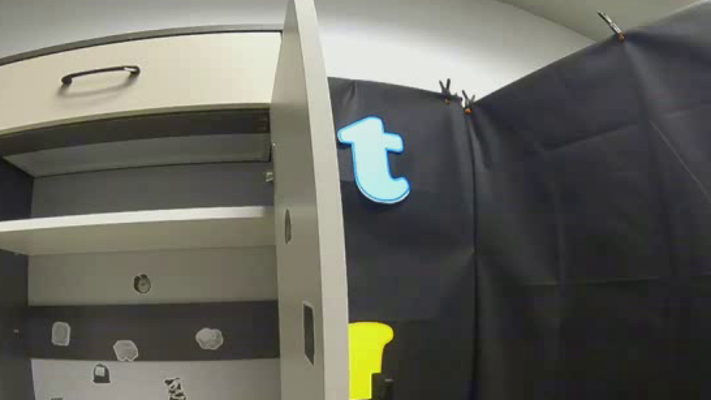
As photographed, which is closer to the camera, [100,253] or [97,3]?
[100,253]

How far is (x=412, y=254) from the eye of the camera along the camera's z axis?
110.5 cm

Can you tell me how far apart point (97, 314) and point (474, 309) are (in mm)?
973

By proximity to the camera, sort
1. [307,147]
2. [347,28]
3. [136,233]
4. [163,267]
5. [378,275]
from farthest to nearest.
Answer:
[347,28]
[378,275]
[163,267]
[136,233]
[307,147]

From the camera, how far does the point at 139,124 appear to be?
1.670 ft

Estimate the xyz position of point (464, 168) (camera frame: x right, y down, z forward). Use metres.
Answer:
(0.342, -0.118, 1.284)

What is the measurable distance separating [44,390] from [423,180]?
1.114 metres

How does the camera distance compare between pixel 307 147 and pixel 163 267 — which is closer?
pixel 307 147

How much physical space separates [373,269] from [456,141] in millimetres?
567

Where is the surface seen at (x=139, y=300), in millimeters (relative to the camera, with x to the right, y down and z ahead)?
(-395, 203, 676)

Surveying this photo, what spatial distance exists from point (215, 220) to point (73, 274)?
1.292 ft

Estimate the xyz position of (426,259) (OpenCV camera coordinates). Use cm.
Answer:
(19.6, 17.6, 111.7)

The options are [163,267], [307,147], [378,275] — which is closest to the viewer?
[307,147]

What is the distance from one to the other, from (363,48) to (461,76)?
1.346ft

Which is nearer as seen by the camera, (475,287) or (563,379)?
(563,379)

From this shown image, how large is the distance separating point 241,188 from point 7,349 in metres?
0.561

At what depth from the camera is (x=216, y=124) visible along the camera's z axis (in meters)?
0.566

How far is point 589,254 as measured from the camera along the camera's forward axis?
2.936ft

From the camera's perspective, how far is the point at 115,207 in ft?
2.279

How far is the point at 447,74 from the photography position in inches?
61.27

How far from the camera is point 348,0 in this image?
5.761 ft

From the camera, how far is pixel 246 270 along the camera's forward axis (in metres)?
0.770

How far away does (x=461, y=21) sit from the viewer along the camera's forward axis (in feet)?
6.501
